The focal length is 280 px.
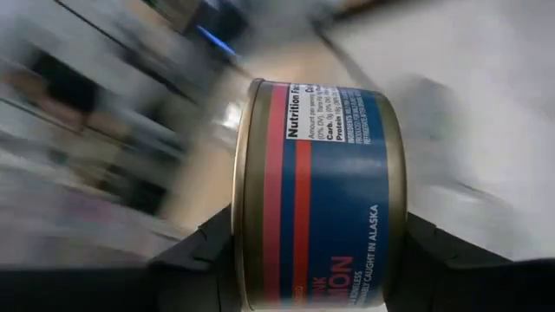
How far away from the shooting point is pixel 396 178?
7.5 centimetres

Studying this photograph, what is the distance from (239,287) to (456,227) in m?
0.283

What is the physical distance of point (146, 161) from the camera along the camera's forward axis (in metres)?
2.702

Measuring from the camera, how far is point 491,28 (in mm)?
398

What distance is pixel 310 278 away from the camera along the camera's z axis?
7.6cm

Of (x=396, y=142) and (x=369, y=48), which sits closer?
(x=396, y=142)

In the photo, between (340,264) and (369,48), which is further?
(369,48)

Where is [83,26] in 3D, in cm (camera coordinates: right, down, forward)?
(-185.7, -125.2, 262.3)

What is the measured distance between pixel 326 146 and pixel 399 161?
21mm

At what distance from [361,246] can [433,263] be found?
0.057 ft

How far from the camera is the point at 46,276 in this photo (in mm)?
35

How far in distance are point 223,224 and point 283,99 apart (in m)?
0.041

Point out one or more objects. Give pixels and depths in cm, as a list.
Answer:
- gold rims (245, 216): 7.3 cm

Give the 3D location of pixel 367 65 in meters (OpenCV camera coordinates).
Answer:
(0.170, -0.183, 0.547)

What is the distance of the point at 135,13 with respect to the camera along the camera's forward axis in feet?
8.906

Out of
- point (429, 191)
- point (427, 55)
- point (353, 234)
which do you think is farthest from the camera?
point (427, 55)

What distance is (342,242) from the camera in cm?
7.2

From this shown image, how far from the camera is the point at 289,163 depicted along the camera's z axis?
0.074 m
